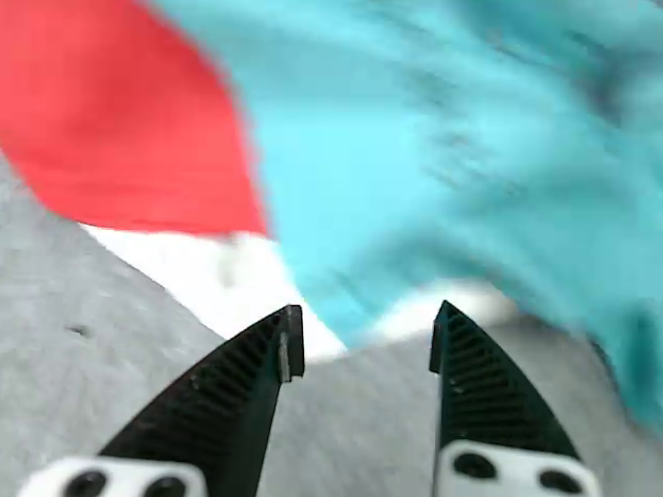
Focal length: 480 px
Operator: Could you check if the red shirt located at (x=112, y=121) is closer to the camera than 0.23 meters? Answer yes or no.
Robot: Yes.
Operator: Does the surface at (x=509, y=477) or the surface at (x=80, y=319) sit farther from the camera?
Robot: surface at (x=80, y=319)
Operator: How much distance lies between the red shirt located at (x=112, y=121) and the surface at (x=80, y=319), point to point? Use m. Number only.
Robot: 0.081
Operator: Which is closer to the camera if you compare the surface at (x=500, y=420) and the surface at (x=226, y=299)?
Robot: surface at (x=500, y=420)
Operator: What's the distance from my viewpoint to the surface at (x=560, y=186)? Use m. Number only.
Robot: 0.194
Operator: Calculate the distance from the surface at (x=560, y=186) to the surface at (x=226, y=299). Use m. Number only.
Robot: 0.140
